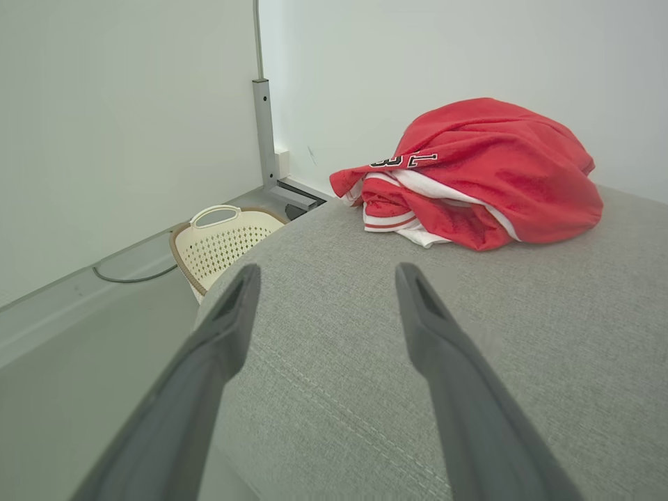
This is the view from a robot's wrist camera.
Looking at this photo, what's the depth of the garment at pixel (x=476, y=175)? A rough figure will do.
Roughly 0.29 m.
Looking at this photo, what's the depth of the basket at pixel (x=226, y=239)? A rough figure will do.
Roughly 0.82 m.
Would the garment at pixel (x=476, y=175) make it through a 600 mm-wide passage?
yes
